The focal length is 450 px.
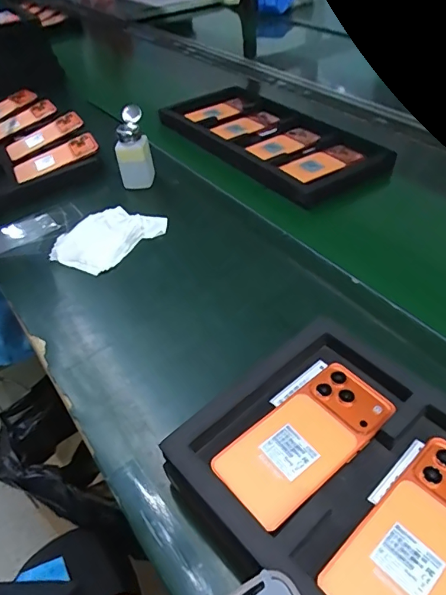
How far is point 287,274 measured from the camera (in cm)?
62.8

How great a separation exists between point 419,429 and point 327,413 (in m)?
0.082

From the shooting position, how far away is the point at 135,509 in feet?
1.362

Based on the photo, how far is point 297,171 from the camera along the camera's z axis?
0.817 m

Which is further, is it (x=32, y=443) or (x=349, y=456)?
(x=32, y=443)

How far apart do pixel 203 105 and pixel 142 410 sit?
83.1 cm

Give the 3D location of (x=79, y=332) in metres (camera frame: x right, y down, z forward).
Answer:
(-0.186, 0.045, 0.582)

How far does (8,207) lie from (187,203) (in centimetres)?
31.8

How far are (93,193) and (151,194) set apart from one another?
0.383ft

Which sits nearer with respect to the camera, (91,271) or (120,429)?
(120,429)

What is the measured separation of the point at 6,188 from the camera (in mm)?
834

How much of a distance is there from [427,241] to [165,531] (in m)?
0.686

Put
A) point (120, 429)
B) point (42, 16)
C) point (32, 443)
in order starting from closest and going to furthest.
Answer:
point (120, 429) < point (32, 443) < point (42, 16)

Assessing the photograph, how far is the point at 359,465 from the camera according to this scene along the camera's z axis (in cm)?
37.7

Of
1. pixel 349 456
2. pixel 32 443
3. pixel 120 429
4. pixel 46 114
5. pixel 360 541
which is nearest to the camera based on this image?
pixel 360 541

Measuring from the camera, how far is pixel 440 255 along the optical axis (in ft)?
2.718

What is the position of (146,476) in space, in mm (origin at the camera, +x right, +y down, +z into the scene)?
(-75, 174, 438)

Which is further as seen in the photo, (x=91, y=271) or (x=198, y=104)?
(x=198, y=104)

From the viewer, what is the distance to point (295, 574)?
1.044 ft

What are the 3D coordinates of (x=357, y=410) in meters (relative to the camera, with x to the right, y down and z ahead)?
(0.123, 0.103, 0.409)

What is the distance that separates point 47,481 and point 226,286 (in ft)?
1.309

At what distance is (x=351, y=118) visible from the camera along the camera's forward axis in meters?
1.050

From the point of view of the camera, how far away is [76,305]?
0.626 m
